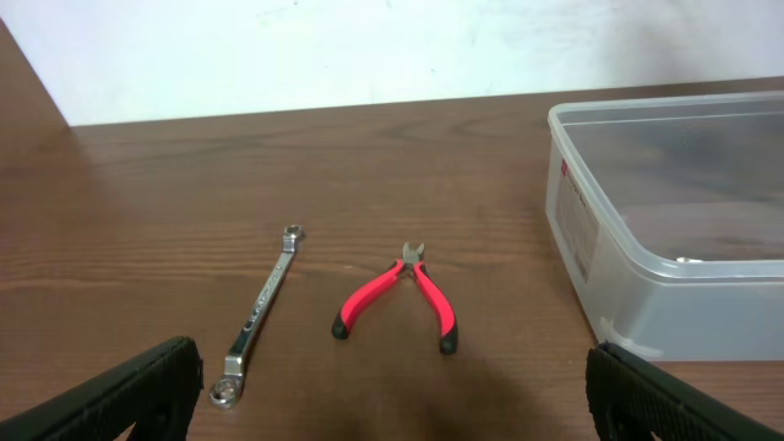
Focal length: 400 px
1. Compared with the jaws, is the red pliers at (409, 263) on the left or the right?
right
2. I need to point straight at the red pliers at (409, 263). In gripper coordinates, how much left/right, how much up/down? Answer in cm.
right 1.3, then down 10.4
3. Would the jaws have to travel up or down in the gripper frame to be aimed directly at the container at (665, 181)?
down
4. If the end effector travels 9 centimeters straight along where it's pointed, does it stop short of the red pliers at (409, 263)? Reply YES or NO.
YES.
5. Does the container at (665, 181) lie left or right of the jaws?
right
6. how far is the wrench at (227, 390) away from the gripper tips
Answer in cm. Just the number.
20.6
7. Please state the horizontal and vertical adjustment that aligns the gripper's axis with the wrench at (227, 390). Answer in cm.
left 10.7, then down 13.8
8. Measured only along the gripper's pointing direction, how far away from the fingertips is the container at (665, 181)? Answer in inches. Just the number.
10.5
